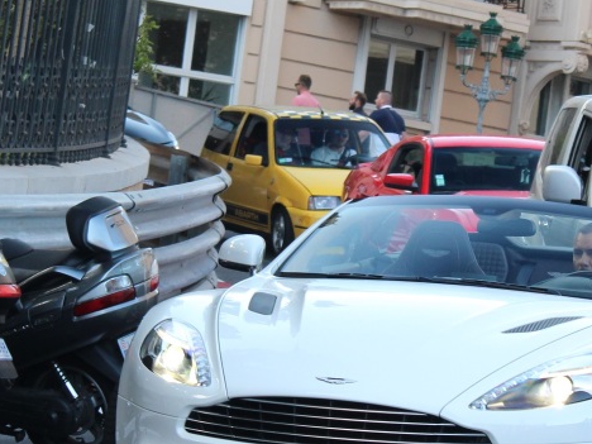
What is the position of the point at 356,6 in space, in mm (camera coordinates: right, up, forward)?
(1166, 4169, 40820)

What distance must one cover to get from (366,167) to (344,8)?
19.0 meters

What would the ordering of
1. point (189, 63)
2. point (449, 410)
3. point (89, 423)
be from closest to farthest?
1. point (449, 410)
2. point (89, 423)
3. point (189, 63)

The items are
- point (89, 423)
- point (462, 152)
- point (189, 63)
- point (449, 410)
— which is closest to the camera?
point (449, 410)

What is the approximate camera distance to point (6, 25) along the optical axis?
45.9ft

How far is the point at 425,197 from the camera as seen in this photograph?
9.05 metres

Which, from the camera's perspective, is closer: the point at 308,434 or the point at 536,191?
the point at 308,434

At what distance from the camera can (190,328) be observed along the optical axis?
24.6ft

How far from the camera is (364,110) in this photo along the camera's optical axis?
3675 centimetres

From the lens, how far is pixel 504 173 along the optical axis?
2041cm

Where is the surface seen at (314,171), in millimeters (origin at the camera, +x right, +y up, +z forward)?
(223, 612, 25487)

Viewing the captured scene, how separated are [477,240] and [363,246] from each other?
47 cm

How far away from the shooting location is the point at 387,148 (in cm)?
2587

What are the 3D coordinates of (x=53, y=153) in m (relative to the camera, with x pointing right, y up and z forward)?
(-1.70, 0.48, 14.84)

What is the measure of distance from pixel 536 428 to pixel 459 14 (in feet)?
117

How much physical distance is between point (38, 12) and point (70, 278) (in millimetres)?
5698

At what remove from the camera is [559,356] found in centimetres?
712

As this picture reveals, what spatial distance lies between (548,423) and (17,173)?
24.5 ft

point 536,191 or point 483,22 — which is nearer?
point 536,191

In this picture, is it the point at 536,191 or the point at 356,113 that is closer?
the point at 536,191

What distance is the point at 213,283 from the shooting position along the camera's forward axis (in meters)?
15.3

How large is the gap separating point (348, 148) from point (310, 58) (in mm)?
14869

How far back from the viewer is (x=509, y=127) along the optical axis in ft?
144
